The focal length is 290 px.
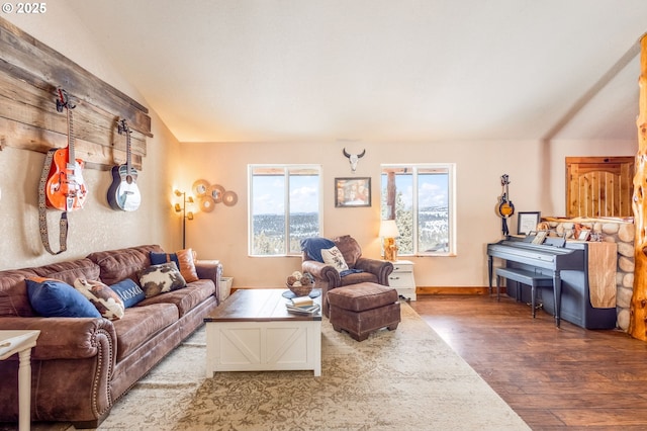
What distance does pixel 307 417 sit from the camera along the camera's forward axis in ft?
5.79

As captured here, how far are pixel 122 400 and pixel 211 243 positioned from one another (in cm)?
284

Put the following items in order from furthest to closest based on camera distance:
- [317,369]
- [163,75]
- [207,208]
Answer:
[207,208]
[163,75]
[317,369]

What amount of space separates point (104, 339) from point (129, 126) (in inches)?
103

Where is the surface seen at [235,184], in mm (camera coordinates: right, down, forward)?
(-1401, -488, 4656)

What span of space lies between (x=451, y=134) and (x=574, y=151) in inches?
76.3

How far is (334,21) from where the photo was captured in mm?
2707

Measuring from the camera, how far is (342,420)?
1.73 metres

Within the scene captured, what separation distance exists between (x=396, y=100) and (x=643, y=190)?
2.69m

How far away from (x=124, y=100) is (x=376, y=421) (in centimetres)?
392

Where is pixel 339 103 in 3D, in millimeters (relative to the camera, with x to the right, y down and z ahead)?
(201, -1436, 3779)

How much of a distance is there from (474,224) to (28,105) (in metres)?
5.32

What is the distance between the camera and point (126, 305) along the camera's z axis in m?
2.57

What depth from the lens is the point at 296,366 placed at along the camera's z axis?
2.26 m

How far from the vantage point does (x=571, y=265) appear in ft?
10.4

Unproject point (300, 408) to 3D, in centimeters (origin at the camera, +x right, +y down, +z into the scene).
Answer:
(-14, 121, 185)

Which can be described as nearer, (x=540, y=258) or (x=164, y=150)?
(x=540, y=258)

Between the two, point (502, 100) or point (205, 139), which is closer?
point (502, 100)

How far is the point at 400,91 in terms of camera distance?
3.56 m

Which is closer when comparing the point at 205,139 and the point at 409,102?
the point at 409,102

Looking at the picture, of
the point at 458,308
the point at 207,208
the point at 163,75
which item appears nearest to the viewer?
the point at 163,75

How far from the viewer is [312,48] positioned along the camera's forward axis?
298cm

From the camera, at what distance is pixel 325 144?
4.70 meters
